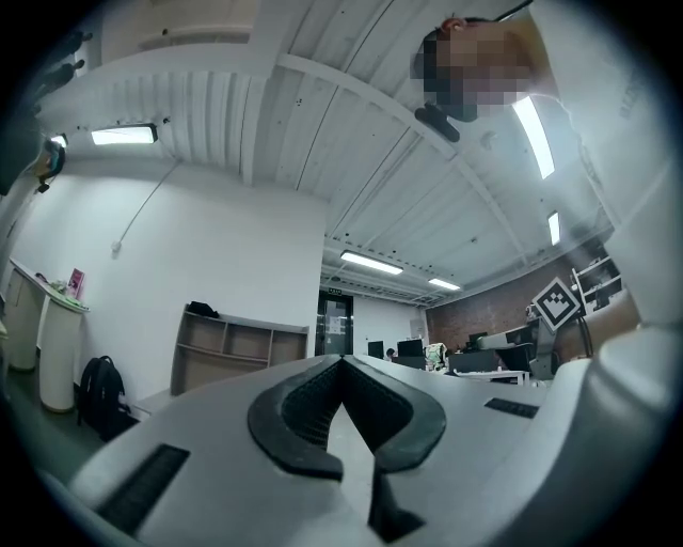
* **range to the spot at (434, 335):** 15.1 feet
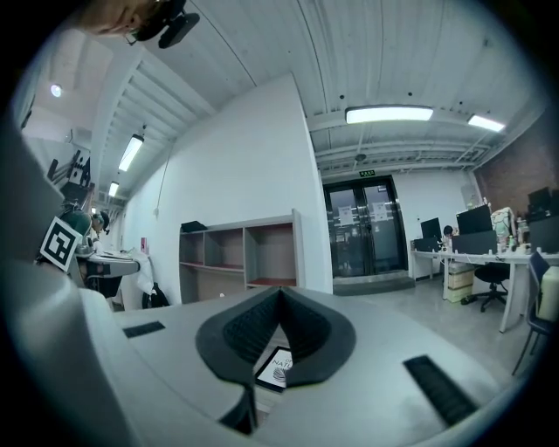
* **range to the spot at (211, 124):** 3.8 feet
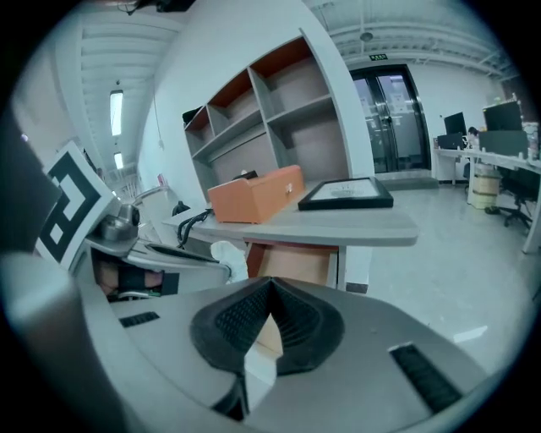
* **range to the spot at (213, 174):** 2.8 feet
